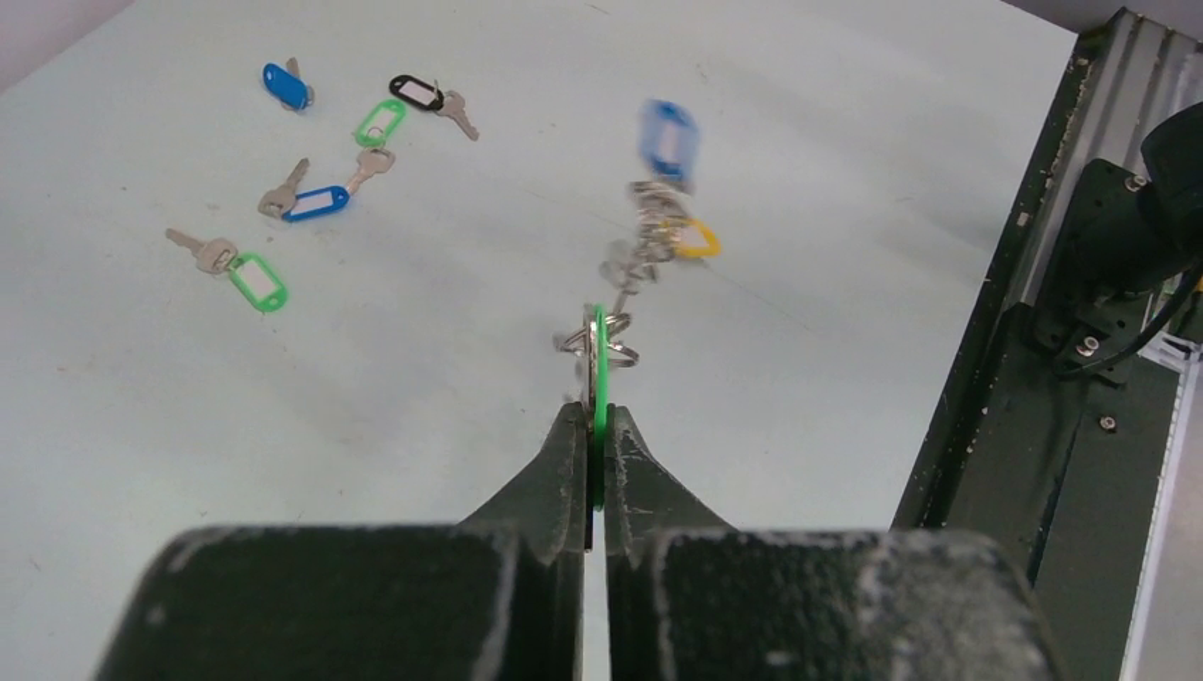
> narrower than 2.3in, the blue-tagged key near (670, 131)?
Yes
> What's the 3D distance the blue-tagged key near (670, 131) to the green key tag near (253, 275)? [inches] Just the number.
12.8
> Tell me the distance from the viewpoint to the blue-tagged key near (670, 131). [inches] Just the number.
19.3
